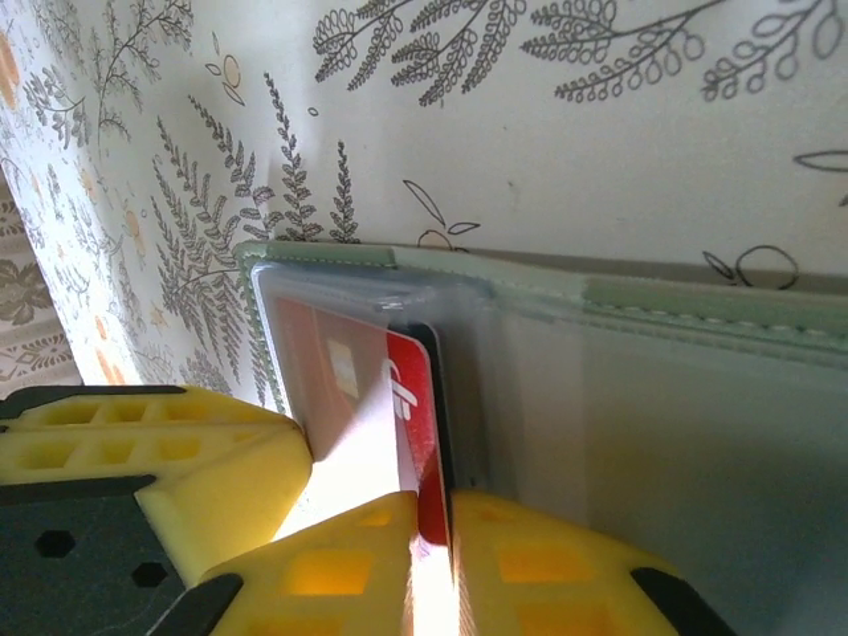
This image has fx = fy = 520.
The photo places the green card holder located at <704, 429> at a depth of 2.7 inches.
